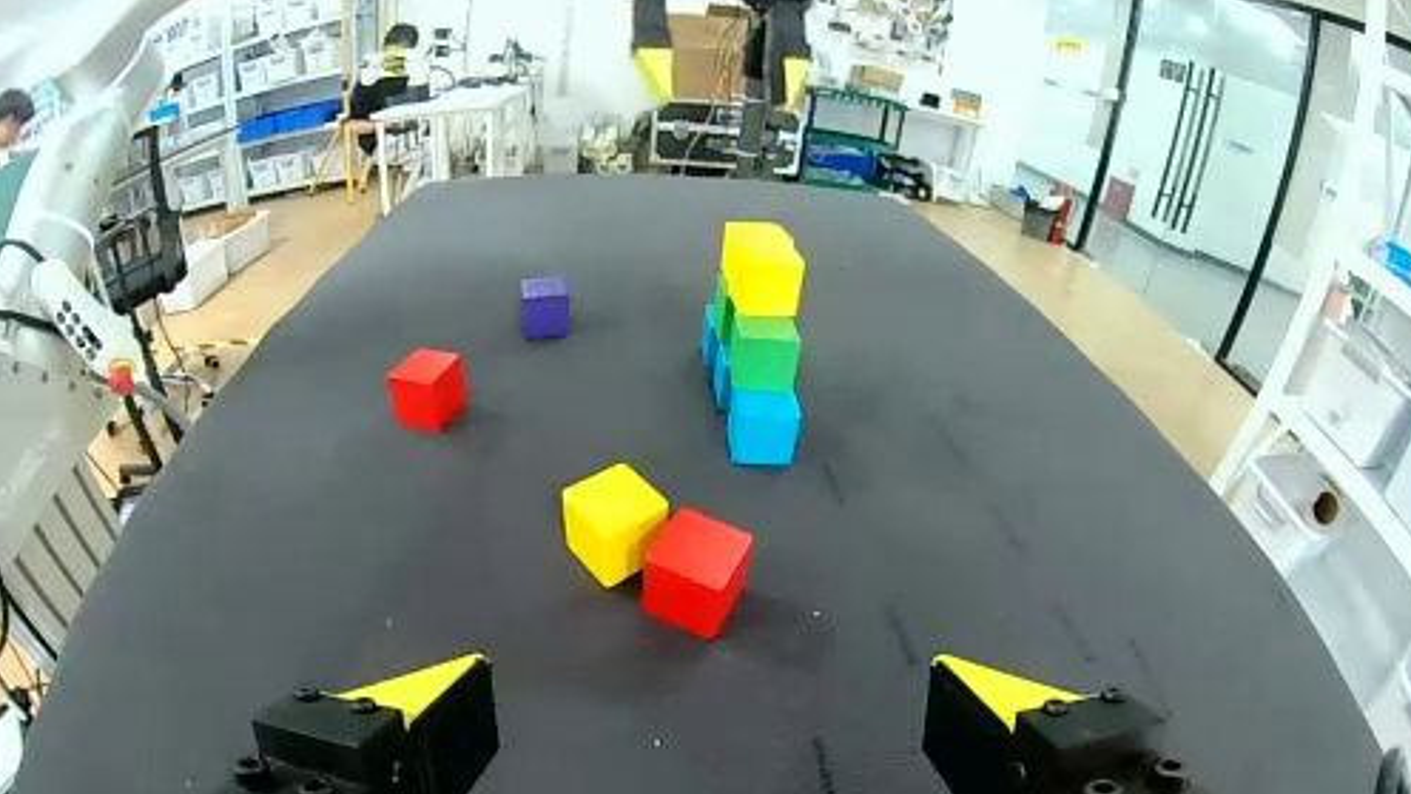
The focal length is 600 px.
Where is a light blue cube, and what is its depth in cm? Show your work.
Pixel: (766, 416)
Edge pixels: (765, 391), (765, 465)
Span in pixels = 465 - 391 = 74 px
Real span ~ 3.6 cm
Distance from the camera = focal length * real span / span in pixels = 600 * 3.6 / 74 = 29.2 cm
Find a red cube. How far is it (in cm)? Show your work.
Pixel: (698, 562)
Edge pixels: (672, 624), (716, 522)
Span in pixels = sqrt((716 - 672)**2 + (624 - 522)**2) = 111 px
Real span ~ 4.1 cm
Distance from the camera = focal length * real span / span in pixels = 600 * 4.1 / 111 = 22.2 cm
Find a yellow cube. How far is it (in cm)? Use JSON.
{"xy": [615, 510], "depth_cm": 21.6}
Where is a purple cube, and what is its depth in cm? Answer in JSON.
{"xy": [539, 291], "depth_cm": 35.8}
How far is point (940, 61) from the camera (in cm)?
380.3
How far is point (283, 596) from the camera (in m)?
0.193
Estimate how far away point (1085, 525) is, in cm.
28.6
